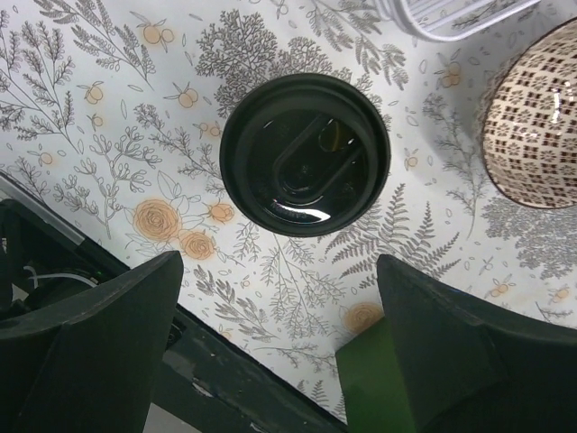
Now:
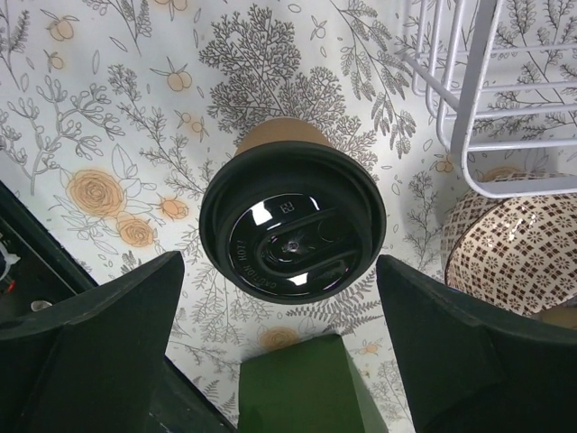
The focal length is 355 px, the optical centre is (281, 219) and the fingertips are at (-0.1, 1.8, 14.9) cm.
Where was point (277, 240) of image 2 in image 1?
[288, 167]
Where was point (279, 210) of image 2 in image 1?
[279, 137]
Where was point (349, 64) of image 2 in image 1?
[318, 25]
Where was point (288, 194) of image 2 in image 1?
[277, 117]
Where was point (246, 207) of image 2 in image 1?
[249, 144]
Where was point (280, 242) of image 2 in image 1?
[293, 169]
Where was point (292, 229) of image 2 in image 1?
[296, 150]
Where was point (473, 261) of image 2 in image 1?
[525, 161]
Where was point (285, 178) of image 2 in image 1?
[270, 106]
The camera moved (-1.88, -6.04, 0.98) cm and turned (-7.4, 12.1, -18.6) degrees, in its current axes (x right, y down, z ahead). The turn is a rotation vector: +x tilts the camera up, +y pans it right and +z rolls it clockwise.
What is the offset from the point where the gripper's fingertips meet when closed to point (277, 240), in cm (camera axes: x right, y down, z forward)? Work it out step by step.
Same point in image 1: (288, 167)
Lens distortion: small
With the camera's turn undone = (288, 167) rotated by (7.4, -12.1, 18.6) degrees = (237, 111)
Disparity in y = 111 - 240 = -129 px
Pixels from centre = 111 - 219 = -108 px
Depth = (focal length * move down - pixels from centre * move ahead) / disparity = (355 * (-6.04) - (-108) * 0.98) / (-129) = (-2144.2 - (-105.84)) / (-129) = -2038.36 / (-129) = 15.8 cm
Right of the camera = (x - centre x) * depth / focal length = (277 - 281) * 15.8 / 355 = -0.2 cm
Down from the camera = (y - centre y) * depth / focal length = (240 - 219) * 15.8 / 355 = 0.9 cm
From the fingertips = (right, down, depth) - fingertips = (-0.2, 0.9, 15.8) - (-0.1, 1.8, 14.9) = (-0.1, -0.9, 0.9) cm
Between the fingers? maybe
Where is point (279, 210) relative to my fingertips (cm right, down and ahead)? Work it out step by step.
Same point in image 1: (279, 137)
Lens distortion: small
With the camera's turn undone = (279, 137) rotated by (7.4, -12.1, 18.6) degrees = (238, 77)
Disparity in y = 77 - 210 = -133 px
Pixels from centre = 77 - 219 = -142 px
Depth = (focal length * move down - pixels from centre * move ahead) / disparity = (355 * (-6.04) - (-142) * 0.98) / (-133) = (-2144.2 - (-139.16)) / (-133) = -2005.04 / (-133) = 15.1 cm
Right of the camera = (x - centre x) * depth / focal length = (279 - 281) * 15.1 / 355 = -0.1 cm
Down from the camera = (y - centre y) * depth / focal length = (210 - 219) * 15.1 / 355 = -0.4 cm
From the fingertips = (right, down, depth) - fingertips = (-0.1, -0.4, 15.1) - (-0.1, 1.8, 14.9) = (0.0, -2.2, 0.2) cm
Between the fingers? no
